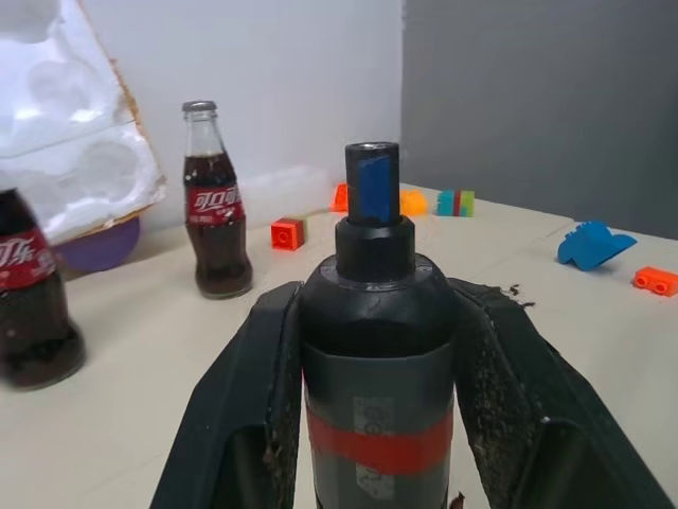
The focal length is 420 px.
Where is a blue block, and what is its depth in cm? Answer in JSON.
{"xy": [591, 244], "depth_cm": 42.7}
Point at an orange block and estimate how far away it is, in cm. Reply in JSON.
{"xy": [660, 281], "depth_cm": 38.7}
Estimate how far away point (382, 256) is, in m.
0.079
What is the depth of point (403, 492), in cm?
8.9
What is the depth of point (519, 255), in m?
0.484
